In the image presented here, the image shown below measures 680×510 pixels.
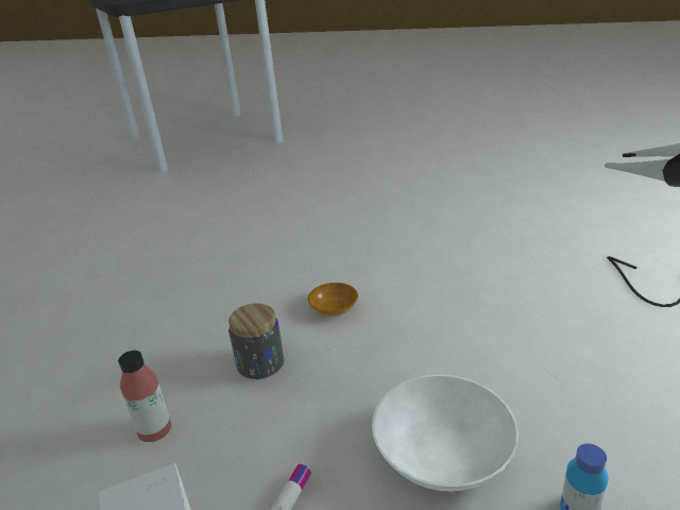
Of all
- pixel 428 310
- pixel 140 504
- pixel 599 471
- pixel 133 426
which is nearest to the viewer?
pixel 140 504

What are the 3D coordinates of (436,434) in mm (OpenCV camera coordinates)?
(129, 241, 759)

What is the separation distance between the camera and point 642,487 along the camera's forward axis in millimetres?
673

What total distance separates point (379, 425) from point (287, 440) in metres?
0.13

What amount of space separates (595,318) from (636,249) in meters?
0.27

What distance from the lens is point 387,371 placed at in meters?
0.88

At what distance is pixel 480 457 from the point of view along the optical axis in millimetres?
719

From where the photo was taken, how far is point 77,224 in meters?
1.41

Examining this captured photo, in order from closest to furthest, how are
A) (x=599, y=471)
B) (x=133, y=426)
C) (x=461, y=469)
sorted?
(x=599, y=471) < (x=461, y=469) < (x=133, y=426)

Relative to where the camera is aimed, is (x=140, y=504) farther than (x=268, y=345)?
No

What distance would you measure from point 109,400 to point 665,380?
2.711 ft

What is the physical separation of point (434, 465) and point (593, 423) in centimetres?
23.0

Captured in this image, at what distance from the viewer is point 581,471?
606mm

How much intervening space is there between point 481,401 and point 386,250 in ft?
1.59

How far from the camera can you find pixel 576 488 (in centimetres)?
61.3

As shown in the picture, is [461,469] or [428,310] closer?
[461,469]

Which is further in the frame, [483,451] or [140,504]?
[483,451]

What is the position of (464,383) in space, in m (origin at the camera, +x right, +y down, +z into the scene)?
(0.172, 0.176, 0.776)

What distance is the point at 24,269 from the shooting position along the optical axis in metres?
1.24

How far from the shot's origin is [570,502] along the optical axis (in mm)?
629

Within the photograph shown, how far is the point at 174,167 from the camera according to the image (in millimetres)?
1702

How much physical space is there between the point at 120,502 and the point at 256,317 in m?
0.39

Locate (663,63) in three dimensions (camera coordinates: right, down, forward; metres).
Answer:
(1.326, -0.786, 2.313)
